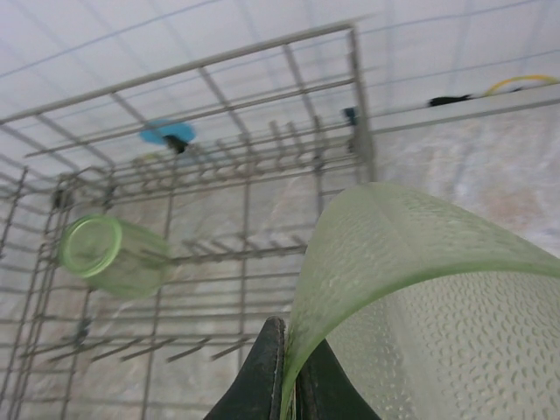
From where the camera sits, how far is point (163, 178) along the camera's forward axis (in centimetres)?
52.1

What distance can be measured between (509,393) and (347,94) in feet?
1.25

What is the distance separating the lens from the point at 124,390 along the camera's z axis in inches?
15.97

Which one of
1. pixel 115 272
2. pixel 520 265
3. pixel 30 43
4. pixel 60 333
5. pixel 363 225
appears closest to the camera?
pixel 520 265

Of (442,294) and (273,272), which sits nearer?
(442,294)

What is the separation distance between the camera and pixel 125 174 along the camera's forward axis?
0.54 m

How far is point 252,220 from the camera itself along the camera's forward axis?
1.436 feet

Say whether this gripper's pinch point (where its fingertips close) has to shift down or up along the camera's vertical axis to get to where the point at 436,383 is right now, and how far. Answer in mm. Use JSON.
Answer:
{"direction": "down", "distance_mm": 20}

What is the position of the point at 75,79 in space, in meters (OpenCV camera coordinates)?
(-0.252, -0.159, 0.411)

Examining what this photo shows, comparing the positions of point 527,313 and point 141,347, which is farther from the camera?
point 141,347

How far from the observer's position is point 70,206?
53.7 centimetres

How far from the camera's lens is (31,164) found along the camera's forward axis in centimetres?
51.2

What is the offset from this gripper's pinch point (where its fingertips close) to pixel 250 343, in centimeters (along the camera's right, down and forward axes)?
(-3.8, 11.3, 28.4)

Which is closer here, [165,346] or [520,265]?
[520,265]

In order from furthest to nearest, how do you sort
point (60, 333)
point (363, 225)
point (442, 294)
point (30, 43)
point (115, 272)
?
1. point (60, 333)
2. point (30, 43)
3. point (115, 272)
4. point (442, 294)
5. point (363, 225)

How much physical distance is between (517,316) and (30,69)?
51.1cm

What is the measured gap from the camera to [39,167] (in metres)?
0.52

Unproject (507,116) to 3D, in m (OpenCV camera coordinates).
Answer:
(0.255, -0.107, 0.385)

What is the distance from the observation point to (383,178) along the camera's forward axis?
404mm

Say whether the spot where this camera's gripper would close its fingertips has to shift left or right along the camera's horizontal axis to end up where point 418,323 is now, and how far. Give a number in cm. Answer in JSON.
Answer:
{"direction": "right", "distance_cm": 4.6}

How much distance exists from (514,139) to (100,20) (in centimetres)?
45.3

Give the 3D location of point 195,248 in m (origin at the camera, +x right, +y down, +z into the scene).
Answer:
(-0.115, 0.049, 0.447)

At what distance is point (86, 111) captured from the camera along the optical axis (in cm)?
46.5

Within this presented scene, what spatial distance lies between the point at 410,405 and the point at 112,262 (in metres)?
0.29

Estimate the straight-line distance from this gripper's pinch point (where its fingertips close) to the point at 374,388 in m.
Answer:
0.04

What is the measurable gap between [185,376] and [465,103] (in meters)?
0.47

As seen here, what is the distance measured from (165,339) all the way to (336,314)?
1.331ft
